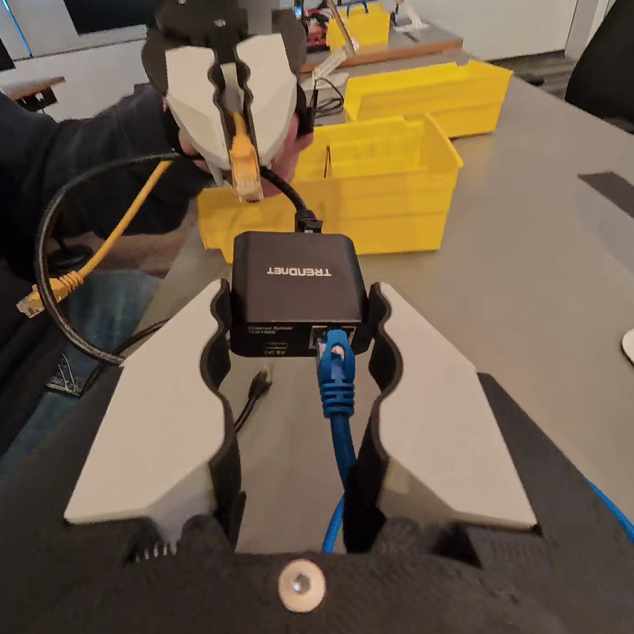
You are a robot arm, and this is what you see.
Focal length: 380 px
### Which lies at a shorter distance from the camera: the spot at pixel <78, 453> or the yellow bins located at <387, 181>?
The spot at pixel <78, 453>.

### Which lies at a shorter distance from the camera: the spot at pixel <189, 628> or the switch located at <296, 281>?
The spot at pixel <189, 628>.

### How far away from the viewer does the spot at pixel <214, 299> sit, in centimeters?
11.7 cm.

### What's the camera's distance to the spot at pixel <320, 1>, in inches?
159.9 in.

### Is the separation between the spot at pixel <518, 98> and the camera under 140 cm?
Yes.

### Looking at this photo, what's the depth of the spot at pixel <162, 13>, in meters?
0.226 m.

